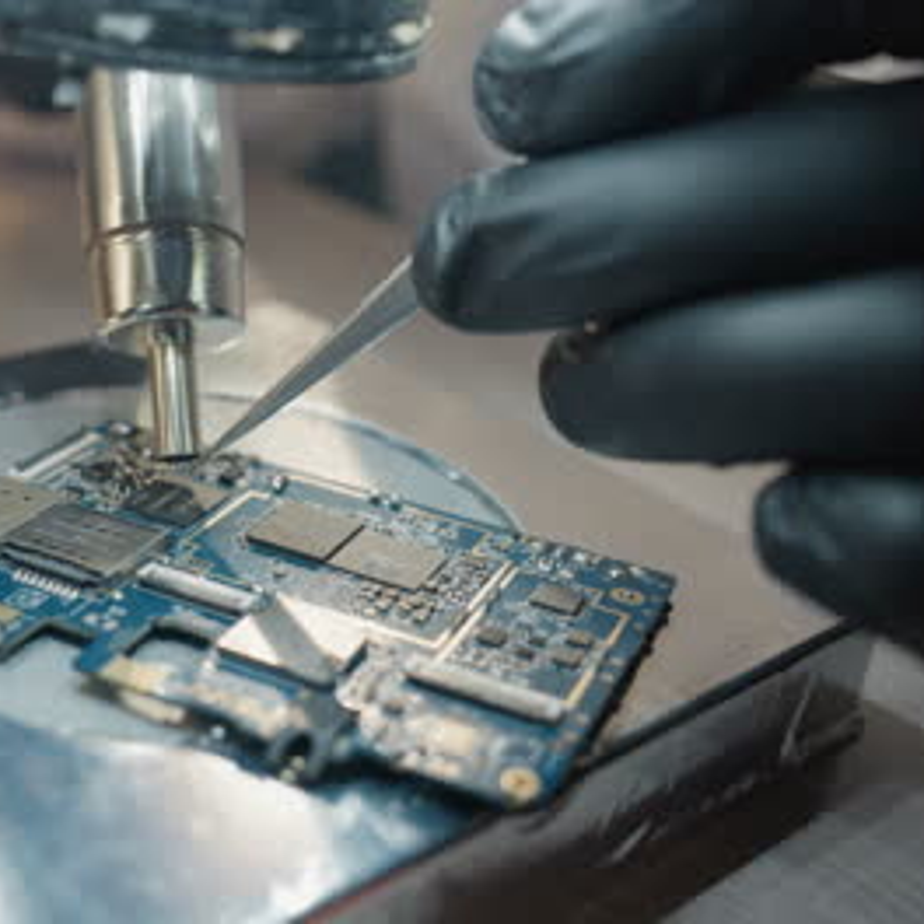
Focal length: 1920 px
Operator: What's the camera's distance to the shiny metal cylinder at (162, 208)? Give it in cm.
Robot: 21.3 cm
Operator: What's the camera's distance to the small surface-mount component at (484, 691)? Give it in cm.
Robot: 19.5 cm
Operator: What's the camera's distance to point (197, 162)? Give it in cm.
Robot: 21.5 cm
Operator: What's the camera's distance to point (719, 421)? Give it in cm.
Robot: 18.3 cm
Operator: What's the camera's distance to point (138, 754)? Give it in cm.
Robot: 19.1 cm
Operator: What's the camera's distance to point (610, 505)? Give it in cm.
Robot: 24.1 cm
